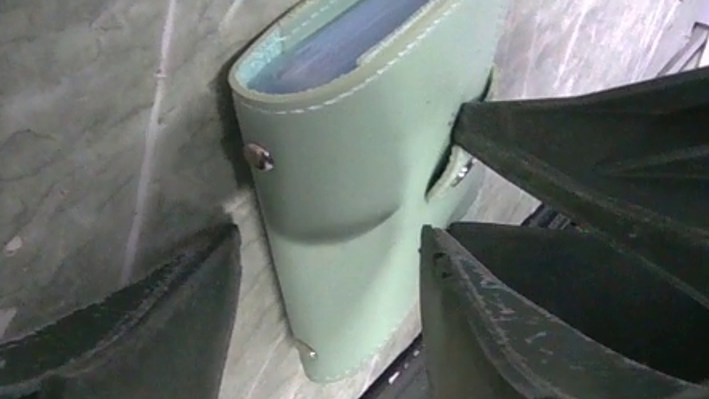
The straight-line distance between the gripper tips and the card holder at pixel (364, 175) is 2 cm.
